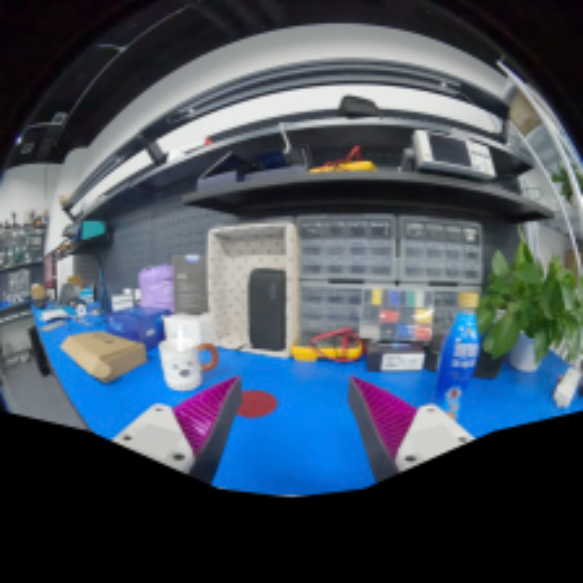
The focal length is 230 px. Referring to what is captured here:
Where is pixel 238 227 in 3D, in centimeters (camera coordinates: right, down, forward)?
(-14.8, -16.9, 58.7)

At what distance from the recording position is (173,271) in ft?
2.21

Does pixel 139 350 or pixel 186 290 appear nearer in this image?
pixel 139 350

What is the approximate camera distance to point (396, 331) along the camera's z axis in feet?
1.72

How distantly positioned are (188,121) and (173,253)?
681 mm

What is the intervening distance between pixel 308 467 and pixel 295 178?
54.6cm

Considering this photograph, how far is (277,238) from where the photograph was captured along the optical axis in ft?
2.08

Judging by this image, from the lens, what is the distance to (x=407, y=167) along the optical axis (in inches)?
17.91

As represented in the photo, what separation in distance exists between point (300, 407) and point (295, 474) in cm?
15.8

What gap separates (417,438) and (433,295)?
54.3 centimetres

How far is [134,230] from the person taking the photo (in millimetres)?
1078

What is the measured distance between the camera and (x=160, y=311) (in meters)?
0.65

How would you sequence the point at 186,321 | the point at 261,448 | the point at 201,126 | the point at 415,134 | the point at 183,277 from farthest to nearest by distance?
the point at 201,126, the point at 183,277, the point at 186,321, the point at 415,134, the point at 261,448

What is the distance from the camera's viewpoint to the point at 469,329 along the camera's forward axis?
22.3cm

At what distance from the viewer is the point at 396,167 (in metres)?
0.67

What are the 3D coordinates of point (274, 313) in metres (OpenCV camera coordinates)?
(-0.048, 0.061, 0.585)

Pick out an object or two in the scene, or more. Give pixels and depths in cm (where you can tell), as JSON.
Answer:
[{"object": "smooth blue tabletop", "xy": [300, 430], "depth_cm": 29.4}, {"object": "leafy green potted plant", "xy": [534, 300]}, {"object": "white mug", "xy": [186, 355], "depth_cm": 38.5}, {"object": "blue label", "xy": [464, 347], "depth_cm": 22.0}]

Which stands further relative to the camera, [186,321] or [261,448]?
[186,321]
